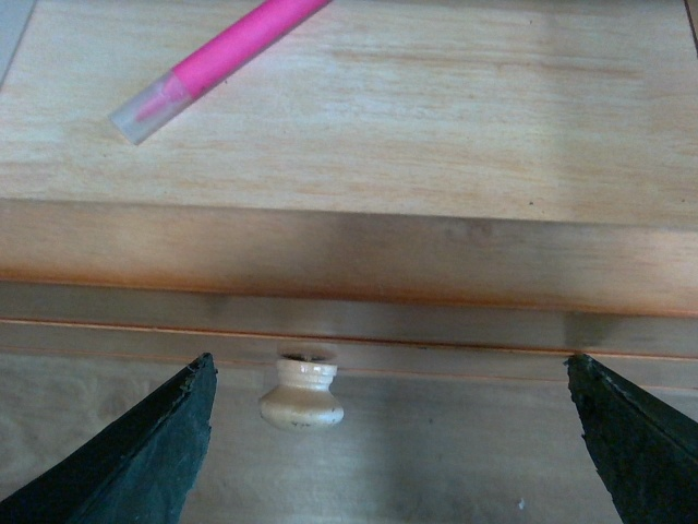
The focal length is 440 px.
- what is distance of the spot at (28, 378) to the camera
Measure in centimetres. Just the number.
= 46.6
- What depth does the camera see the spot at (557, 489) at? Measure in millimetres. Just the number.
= 407
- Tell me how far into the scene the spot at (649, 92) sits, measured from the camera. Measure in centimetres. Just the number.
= 17.6
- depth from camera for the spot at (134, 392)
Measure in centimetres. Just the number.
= 45.7
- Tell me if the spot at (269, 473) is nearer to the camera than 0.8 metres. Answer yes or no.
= Yes
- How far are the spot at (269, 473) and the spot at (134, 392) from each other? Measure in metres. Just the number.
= 0.168
